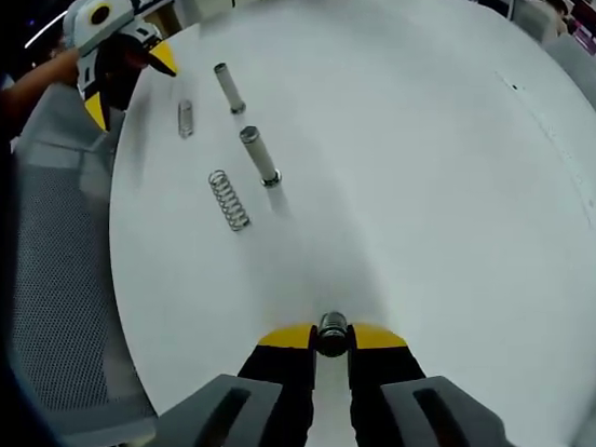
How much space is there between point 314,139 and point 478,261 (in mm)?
166

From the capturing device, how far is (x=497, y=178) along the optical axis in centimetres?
14.9

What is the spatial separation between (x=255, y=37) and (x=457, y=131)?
1.032 ft

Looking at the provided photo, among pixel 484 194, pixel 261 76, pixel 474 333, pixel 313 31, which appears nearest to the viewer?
pixel 474 333

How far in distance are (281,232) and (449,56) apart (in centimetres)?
33.9

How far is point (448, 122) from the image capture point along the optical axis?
173 millimetres

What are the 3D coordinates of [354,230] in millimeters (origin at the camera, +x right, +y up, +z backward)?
(39, -5, -155)

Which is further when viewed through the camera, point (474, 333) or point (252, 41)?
point (252, 41)

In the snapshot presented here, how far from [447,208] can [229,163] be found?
0.599 feet

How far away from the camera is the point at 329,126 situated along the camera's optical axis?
185 mm

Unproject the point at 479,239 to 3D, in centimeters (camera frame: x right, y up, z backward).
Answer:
(14.1, -1.2, -13.8)

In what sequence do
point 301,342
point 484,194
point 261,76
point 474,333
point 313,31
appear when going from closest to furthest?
point 301,342 → point 474,333 → point 484,194 → point 261,76 → point 313,31

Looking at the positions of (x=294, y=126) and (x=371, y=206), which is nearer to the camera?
(x=371, y=206)

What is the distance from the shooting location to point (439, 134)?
6.69 inches

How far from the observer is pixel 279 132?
191 millimetres

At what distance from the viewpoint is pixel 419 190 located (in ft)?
0.515

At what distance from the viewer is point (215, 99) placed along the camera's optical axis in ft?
0.724

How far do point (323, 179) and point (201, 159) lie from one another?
0.116m

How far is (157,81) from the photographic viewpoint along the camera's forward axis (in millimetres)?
273

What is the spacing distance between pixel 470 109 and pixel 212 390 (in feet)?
0.994

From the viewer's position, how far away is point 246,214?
169 mm

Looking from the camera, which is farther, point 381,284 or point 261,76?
point 261,76

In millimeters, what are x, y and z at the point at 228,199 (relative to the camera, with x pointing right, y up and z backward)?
(-54, 19, -172)
